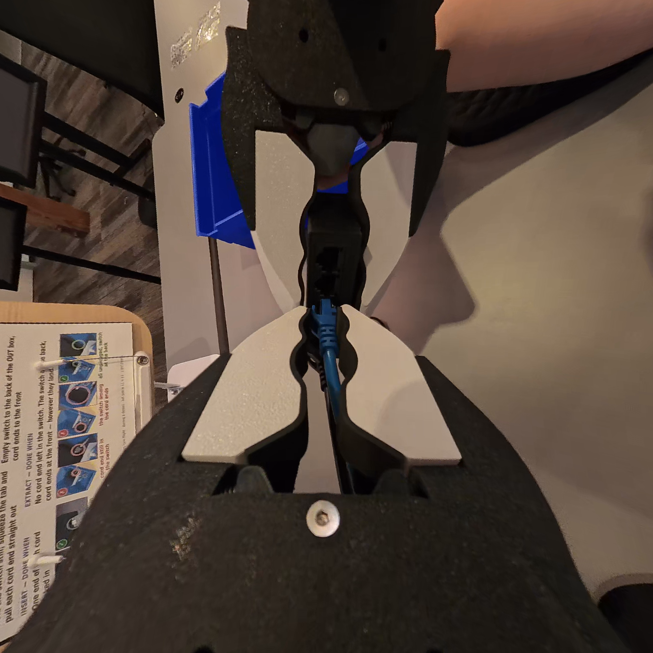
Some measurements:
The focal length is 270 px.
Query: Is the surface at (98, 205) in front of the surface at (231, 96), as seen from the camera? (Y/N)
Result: N
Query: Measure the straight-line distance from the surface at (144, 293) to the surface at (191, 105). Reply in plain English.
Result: The distance of the surface at (144, 293) from the surface at (191, 105) is about 188.3 cm.
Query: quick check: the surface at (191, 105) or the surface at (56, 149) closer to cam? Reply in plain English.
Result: Of the surface at (191, 105) and the surface at (56, 149), the camera is closer to the surface at (191, 105).
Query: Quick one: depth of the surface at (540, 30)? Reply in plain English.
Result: The scene depth at the surface at (540, 30) is 18.1 cm.
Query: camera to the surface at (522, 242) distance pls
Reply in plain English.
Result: The depth of the surface at (522, 242) is 27.2 cm.
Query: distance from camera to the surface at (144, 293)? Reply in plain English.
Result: The surface at (144, 293) sits 192.9 cm from the camera.
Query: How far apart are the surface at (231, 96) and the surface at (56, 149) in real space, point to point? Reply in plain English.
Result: The segment joining the surface at (231, 96) and the surface at (56, 149) has a length of 88.8 cm.
